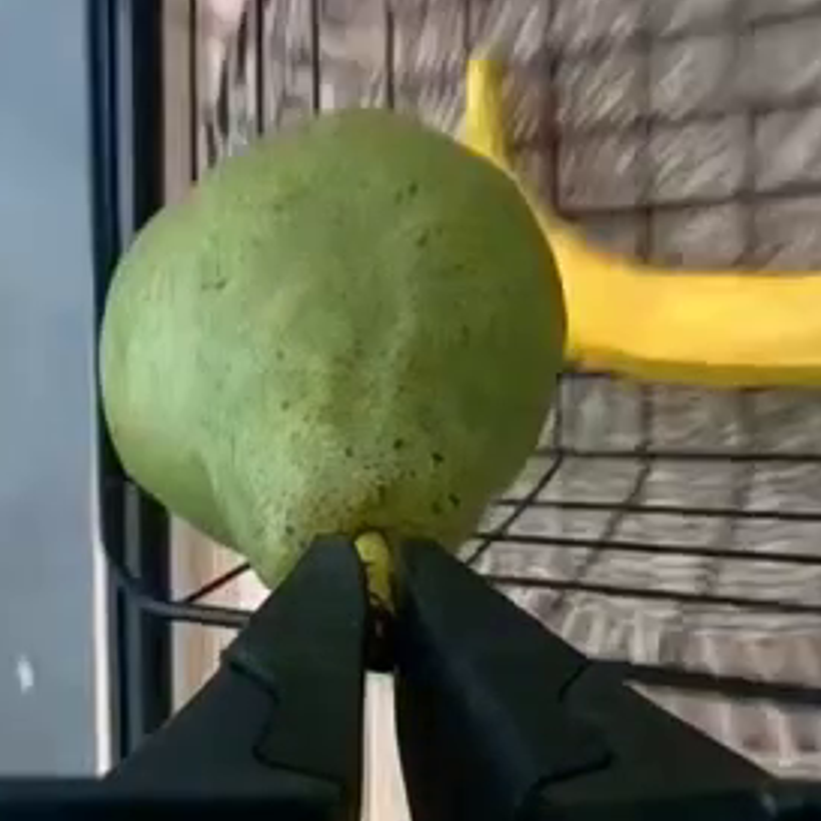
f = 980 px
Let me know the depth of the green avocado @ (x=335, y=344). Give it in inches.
4.7 inches.
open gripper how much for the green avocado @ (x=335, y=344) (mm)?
61 millimetres.
